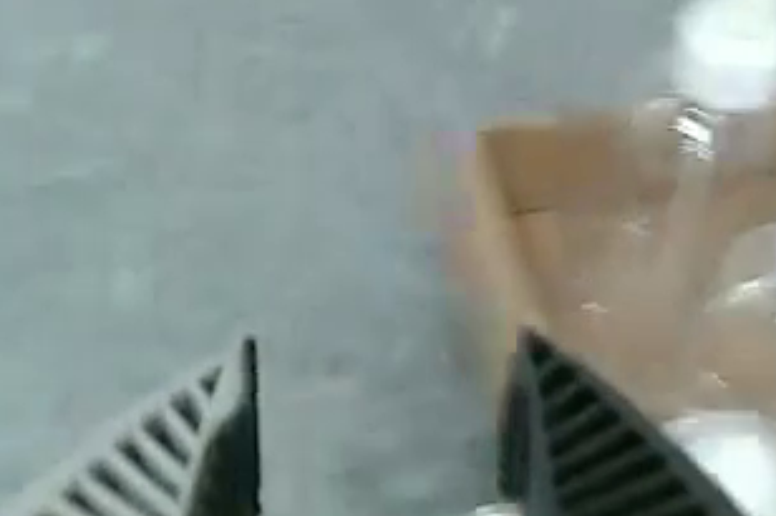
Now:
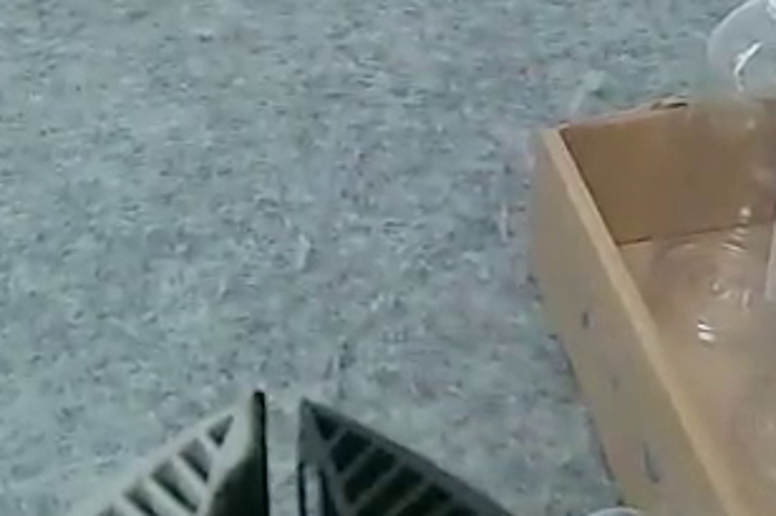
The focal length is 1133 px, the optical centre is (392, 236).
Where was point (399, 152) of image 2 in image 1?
[326, 103]
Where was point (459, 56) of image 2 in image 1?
out of view
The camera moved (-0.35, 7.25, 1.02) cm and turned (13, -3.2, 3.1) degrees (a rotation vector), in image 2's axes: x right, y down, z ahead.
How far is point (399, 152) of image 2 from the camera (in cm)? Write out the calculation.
Same point in image 1: (326, 103)
Lens distortion: small
With the camera's turn undone = (326, 103) rotated by (-13, 3.2, -3.1) degrees = (390, 363)
Disparity in y = 363 − 152 = 211 px
Pixels from centre = 363 − 236 = 127 px
Depth = (focal length × move down − pixels from centre × move ahead) ÷ disparity = (1133 × 7.25 − 127 × 1.02) ÷ 211 = (8214.25 − 129.54) ÷ 211 = 8084.71 ÷ 211 = 38.3 cm
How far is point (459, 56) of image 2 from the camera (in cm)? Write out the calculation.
Same point in image 1: out of view, so can't triangulate
Depth ≈ 42.3 cm
